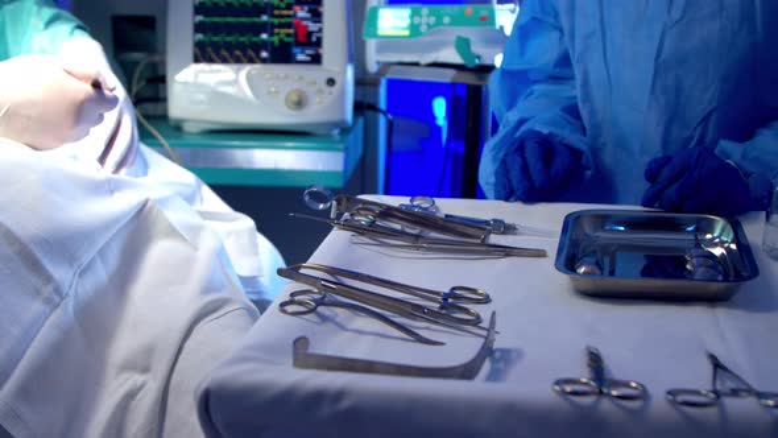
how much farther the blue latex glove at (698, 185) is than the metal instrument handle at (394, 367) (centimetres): 38.9
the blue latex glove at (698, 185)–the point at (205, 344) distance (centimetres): 58.2
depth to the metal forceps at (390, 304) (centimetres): 115.1
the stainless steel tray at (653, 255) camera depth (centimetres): 127.5
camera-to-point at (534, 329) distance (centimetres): 112.1
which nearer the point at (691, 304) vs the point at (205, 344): point at (691, 304)
